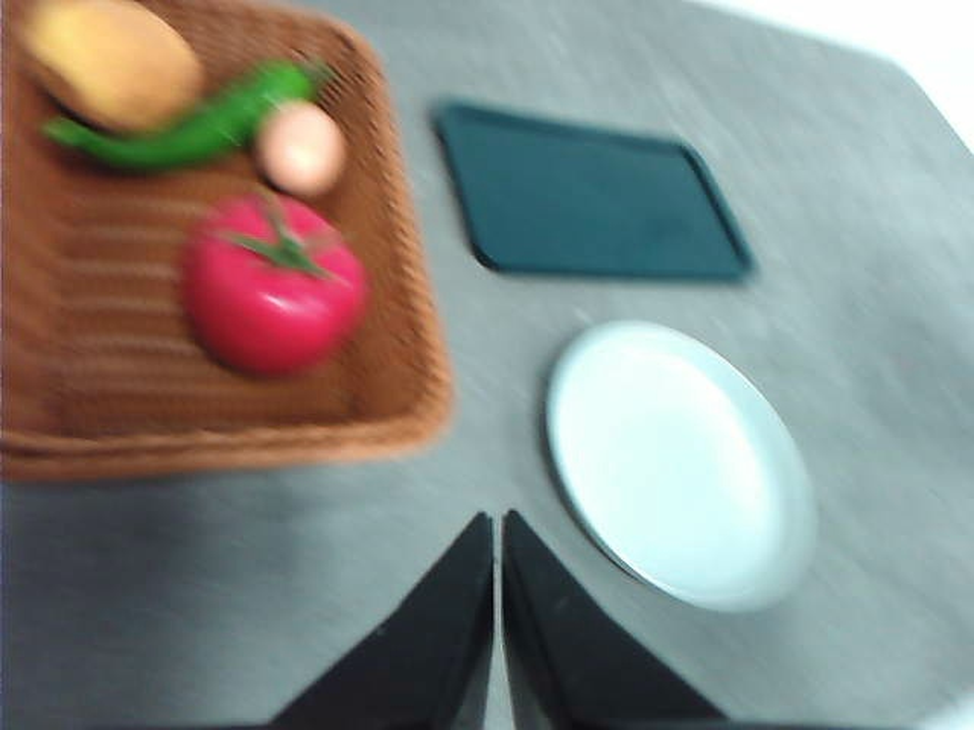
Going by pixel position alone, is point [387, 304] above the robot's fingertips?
Yes.
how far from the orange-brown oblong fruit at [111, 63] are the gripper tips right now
The orange-brown oblong fruit at [111, 63] sits 0.326 m from the gripper's fingertips.
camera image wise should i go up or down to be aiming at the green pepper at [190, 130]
To aim directly at the green pepper at [190, 130], the end effector must shift, in its own camera frame, up.
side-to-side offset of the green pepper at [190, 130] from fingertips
The arm's lateral step to align the jaws with the green pepper at [190, 130] is 0.168 m left.
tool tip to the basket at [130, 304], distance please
The gap from the gripper tips to the basket at [130, 304] is around 0.288 m.
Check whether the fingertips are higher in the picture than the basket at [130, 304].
No.
